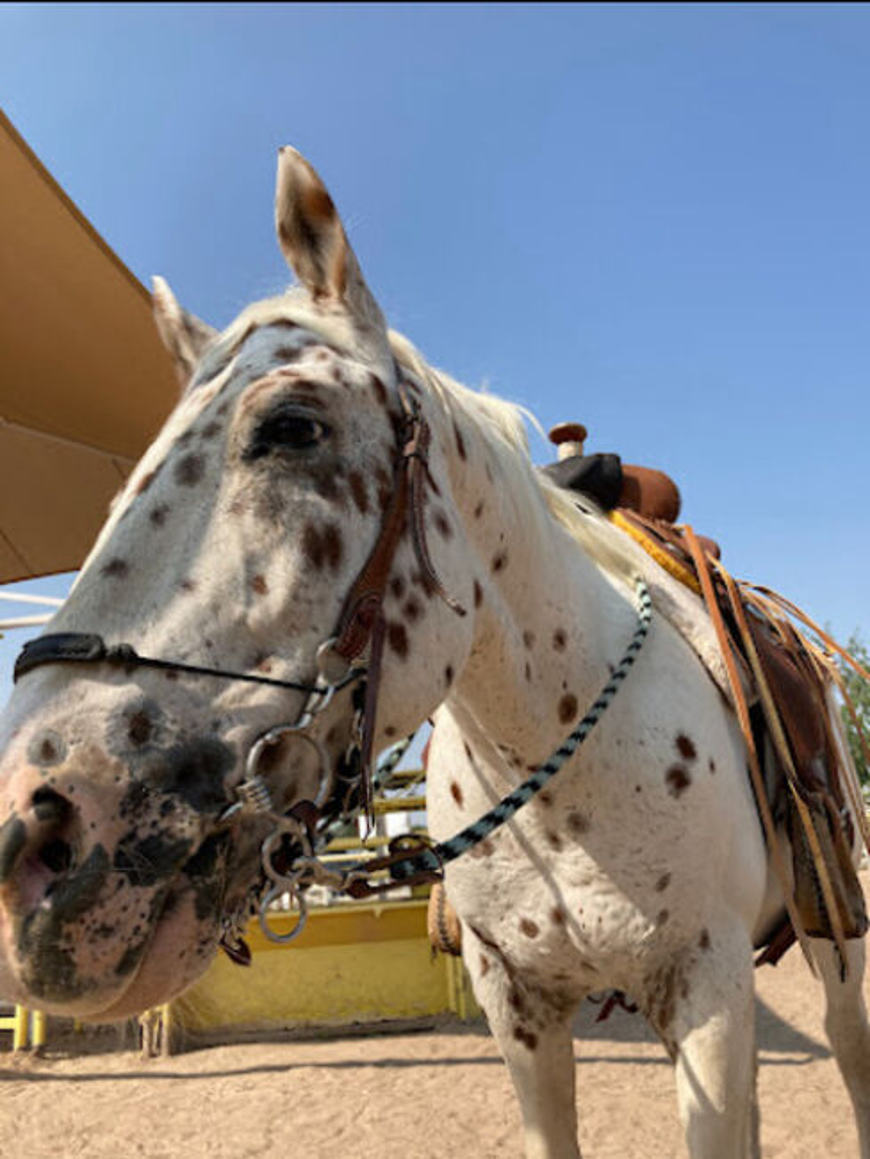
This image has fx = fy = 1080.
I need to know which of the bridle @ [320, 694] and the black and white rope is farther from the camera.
the black and white rope
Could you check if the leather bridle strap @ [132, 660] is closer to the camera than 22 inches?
no
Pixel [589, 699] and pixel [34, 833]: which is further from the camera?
pixel [589, 699]
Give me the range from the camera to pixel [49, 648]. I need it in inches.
approximately 33.0 inches
